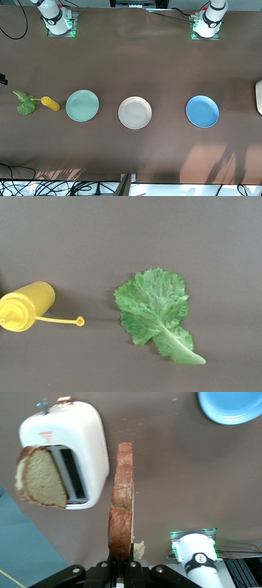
The distance between the lens and pixel (x=96, y=297) is 49.2 centimeters.
The lettuce seen at (x=154, y=313) has a depth from the camera of 47.9 centimeters.
Measured in 3D, the distance from the lettuce seen at (x=154, y=313) to pixel (x=214, y=364) is 14.0 centimeters.
The range from the camera to pixel (x=214, y=364) is 51.9 centimeters.
From the lens, pixel (x=114, y=366) is about 51.2 centimeters away.
